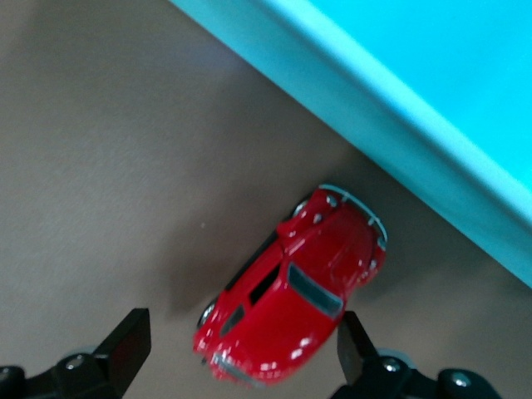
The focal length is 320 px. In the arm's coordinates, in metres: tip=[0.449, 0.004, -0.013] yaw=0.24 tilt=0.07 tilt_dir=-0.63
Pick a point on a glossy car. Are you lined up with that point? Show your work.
Glossy car: pixel (281, 307)
Spot straight below the gripper: (246, 317)
Gap right in the picture ≈ 0.014 m
Gap up in the picture ≈ 0.021 m
Picture right, in the arm's axes = (cos(yaw), sin(yaw)) = (cos(0.24), sin(0.24)) = (0.971, 0.238)
Picture up, in the arm's axes = (-sin(yaw), cos(yaw)) = (-0.238, 0.971)
Move = gap right · picture right + gap up · picture up = 0.014 · (0.971, 0.238) + 0.021 · (-0.238, 0.971) = (0.009, 0.024) m
Goal = tip + move = (0.449, 0.004) + (0.009, 0.024) = (0.458, 0.028) m
Distance to move = √(0.009² + 0.024²) = 0.026 m
Lined up (within 0.02 m)? 0.026 ≥ 0.02, so no
